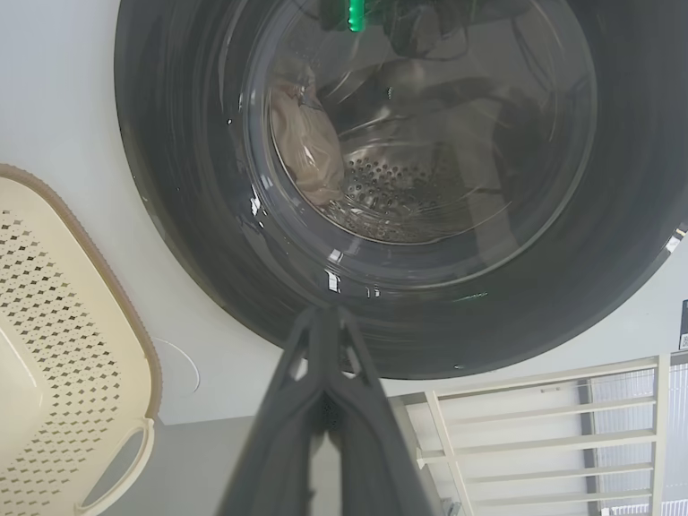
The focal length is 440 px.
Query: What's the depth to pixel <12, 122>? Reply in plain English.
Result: It's about 403 mm away.
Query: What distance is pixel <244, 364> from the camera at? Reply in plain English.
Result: It's 521 mm away.
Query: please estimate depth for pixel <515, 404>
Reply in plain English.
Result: I'd say 1711 mm.
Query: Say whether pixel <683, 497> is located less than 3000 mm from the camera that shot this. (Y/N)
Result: Y
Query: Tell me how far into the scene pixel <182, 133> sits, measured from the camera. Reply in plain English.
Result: Approximately 361 mm.
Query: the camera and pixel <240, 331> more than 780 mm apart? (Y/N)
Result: N
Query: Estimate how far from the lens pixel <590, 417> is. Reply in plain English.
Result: Looks like 1682 mm.
